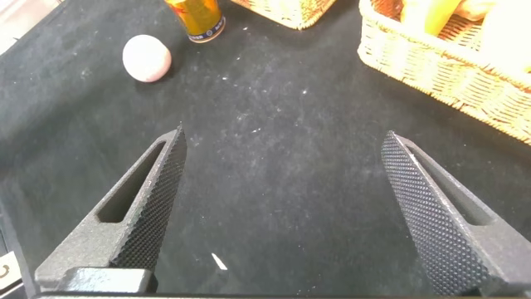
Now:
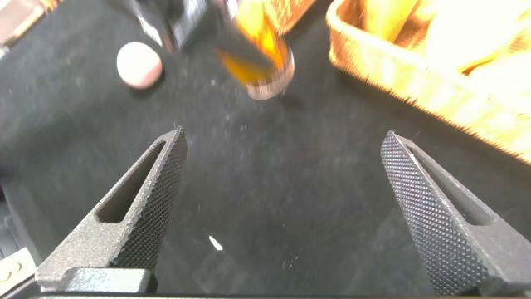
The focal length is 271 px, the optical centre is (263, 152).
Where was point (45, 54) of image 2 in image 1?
[52, 45]
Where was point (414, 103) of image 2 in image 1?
[462, 107]
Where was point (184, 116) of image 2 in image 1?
[192, 115]
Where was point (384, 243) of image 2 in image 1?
[423, 277]
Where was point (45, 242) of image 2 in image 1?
[32, 248]
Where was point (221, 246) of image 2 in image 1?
[225, 265]
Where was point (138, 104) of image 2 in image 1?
[143, 99]
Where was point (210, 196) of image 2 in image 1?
[215, 205]
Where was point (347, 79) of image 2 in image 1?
[379, 78]
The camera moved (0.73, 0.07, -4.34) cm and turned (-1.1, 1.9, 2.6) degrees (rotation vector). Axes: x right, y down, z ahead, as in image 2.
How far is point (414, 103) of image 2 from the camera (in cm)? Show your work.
Match in image 1: (462, 107)
Lens distortion: small
With the camera's turn undone = (462, 107) rotated by (1.1, -1.9, -2.6) degrees = (447, 94)
Shift in x = 447 - 414 = 33 px
Pixels from centre = 447 - 263 = 184 px
Depth = (focal length * move right - pixels from centre * move ahead) / shift = (271 * 0.73 - 184 * (-4.34)) / 33 = (197.83 - (-798.56)) / 33 = 996.39 / 33 = 30.2 cm
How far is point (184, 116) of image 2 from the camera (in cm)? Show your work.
Match in image 1: (192, 115)
Lens distortion: small
With the camera's turn undone = (192, 115) rotated by (1.1, -1.9, -2.6) degrees = (180, 113)
Shift in x = 180 - 184 = -4 px, too small to triangulate
Depth by eye: about 40.4 cm
